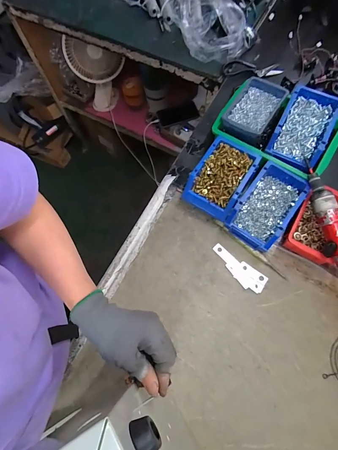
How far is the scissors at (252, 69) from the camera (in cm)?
71.5
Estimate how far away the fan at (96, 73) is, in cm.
107.9
